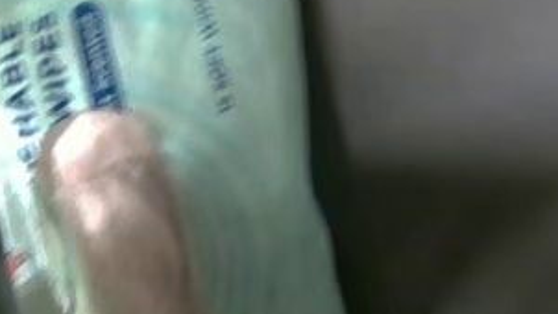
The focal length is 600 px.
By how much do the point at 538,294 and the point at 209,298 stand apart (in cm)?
6.5

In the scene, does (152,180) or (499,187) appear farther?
(499,187)

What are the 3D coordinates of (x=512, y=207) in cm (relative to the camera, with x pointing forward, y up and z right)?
(11.4, -1.0, 4.4)

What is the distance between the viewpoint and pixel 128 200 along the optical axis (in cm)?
9.2

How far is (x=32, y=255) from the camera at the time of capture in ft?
0.315

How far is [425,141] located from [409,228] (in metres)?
0.018

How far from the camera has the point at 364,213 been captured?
0.391 ft

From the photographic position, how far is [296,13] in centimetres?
10.4

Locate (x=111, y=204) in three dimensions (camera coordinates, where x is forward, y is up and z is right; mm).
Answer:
(92, -7, -26)

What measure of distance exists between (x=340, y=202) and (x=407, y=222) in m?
0.014

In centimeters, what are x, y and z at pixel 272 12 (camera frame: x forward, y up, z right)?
(9.9, 2.4, -0.1)

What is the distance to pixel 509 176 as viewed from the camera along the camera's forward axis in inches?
4.45

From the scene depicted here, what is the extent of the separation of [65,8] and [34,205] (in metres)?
0.031

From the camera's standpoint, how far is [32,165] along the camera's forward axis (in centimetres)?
9.3

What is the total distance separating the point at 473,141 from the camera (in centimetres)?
11.2

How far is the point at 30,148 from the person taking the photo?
0.303 feet

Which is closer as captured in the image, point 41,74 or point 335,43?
point 41,74

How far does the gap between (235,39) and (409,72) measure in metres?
0.035

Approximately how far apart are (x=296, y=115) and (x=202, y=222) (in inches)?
0.97

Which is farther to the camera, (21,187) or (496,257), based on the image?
(496,257)

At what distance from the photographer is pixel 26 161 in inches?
3.66
